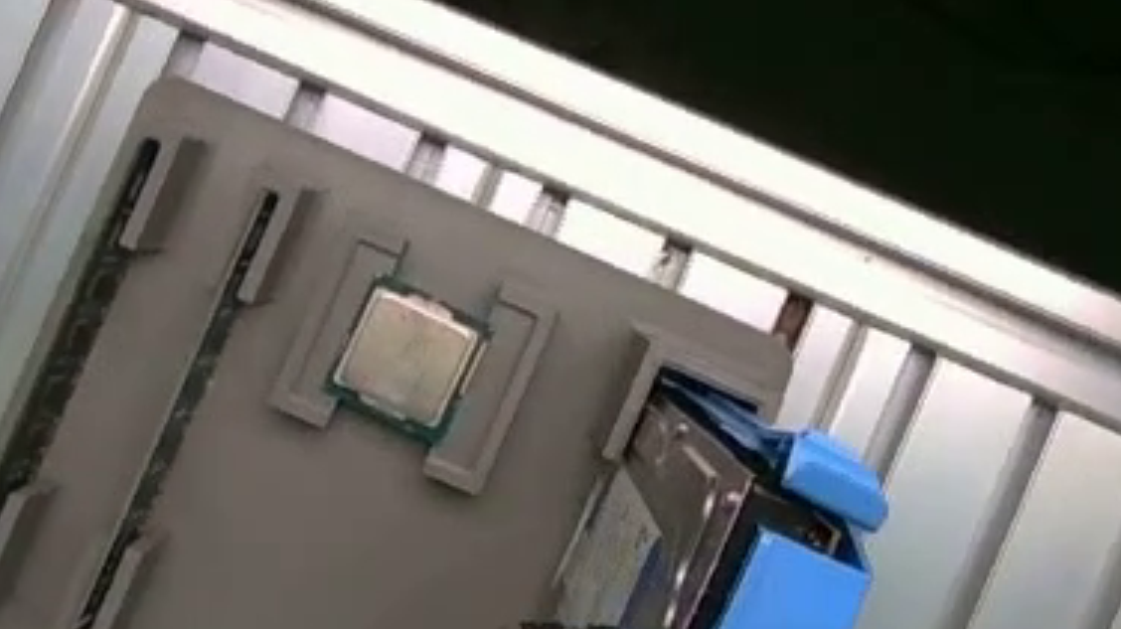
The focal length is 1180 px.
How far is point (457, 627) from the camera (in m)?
0.34
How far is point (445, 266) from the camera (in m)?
0.34
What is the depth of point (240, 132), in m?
0.35
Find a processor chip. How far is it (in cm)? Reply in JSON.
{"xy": [409, 356], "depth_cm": 33.3}
